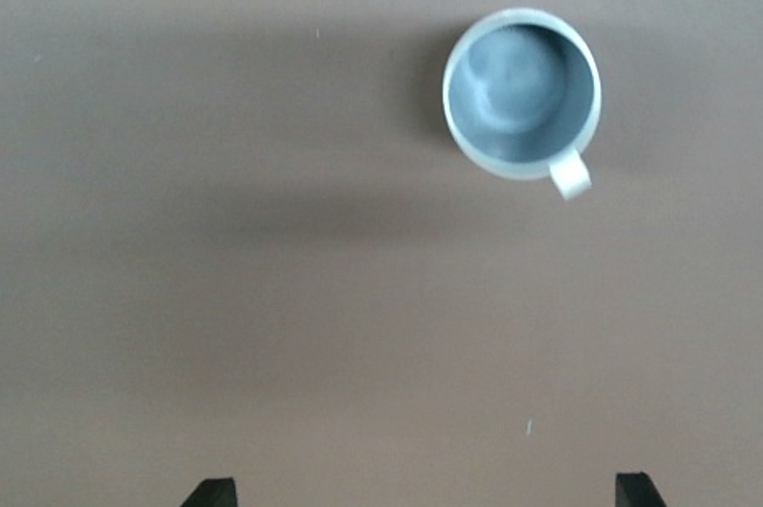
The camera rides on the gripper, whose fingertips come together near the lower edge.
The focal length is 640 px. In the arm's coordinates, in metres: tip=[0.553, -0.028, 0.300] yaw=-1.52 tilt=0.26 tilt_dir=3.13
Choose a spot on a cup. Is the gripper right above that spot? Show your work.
Cup: pixel (521, 82)
Going straight down, the gripper lands at: (457, 179)
Gap right in the picture: about 0.042 m
Gap up in the picture: about 0.066 m
Picture right, in the arm's axes = (cos(yaw), sin(yaw)) = (cos(-1.52), sin(-1.52)) = (0.051, -0.999)
Picture up, in the arm's axes = (-sin(yaw), cos(yaw)) = (0.999, 0.051)
Move = gap right * picture right + gap up * picture up = 0.042 * (0.051, -0.999) + 0.066 * (0.999, 0.051) = (0.068, -0.039) m
Goal = tip + move = (0.553, -0.028) + (0.068, -0.039) = (0.621, -0.067) m
Length of the move = sqrt(0.068^2 + (-0.039)^2) = 0.078 m
Lined up (within 0.02 m)? 0.078 >= 0.02, so no
